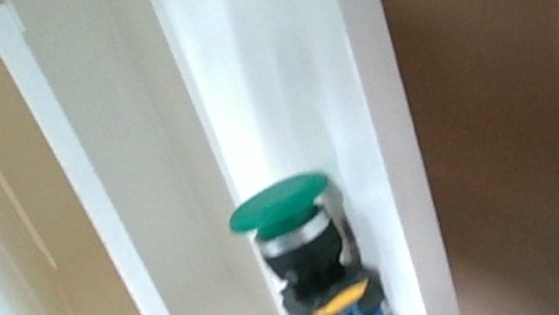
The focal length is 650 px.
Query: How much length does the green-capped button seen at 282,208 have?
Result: ~4.5 centimetres
